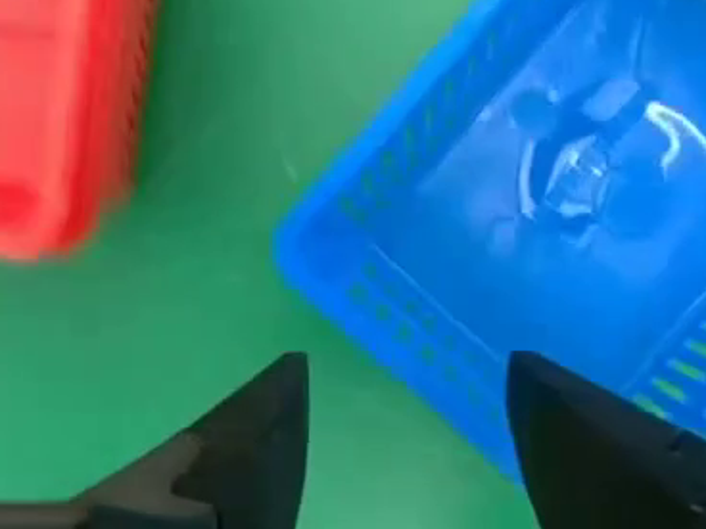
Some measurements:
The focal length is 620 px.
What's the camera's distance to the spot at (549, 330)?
~6.9 inches
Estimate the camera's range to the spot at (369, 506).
~7.2 inches
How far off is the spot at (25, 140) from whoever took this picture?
~7.1 inches
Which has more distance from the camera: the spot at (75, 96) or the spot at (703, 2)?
The spot at (703, 2)
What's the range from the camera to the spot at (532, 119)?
~6.9 inches
